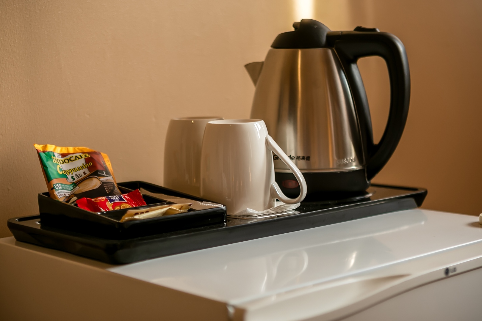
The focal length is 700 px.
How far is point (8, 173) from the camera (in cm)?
86.1
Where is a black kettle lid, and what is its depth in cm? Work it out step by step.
Pixel: (303, 36)
Edge pixels: (271, 44), (331, 30)
Size in the image = √((331 - 271)² + (44 - 30)²) = 62 px
True size ≈ 7.7 cm
Distance = focal length · true size / size in the image = 700 · 7.7 / 62 = 86.9 cm
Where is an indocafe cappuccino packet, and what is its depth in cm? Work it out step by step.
Pixel: (76, 173)
Edge pixels: (38, 158), (119, 191)
Size in the image = √((119 - 38)² + (191 - 158)²) = 87 px
True size ≈ 9.9 cm
Distance = focal length · true size / size in the image = 700 · 9.9 / 87 = 79.7 cm
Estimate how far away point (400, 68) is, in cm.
84.6
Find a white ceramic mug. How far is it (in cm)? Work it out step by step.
Pixel: (243, 166)
Edge pixels: (206, 125), (286, 203)
Size in the image = √((286 - 206)² + (203 - 125)²) = 112 px
True size ≈ 12.6 cm
Distance = focal length · true size / size in the image = 700 · 12.6 / 112 = 78.8 cm
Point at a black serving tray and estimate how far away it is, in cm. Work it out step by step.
Pixel: (215, 233)
Edge pixels: (18, 239), (421, 204)
Size in the image = √((421 - 18)² + (239 - 204)²) = 405 px
True size ≈ 43.1 cm
Distance = focal length · true size / size in the image = 700 · 43.1 / 405 = 74.5 cm
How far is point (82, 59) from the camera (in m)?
0.924
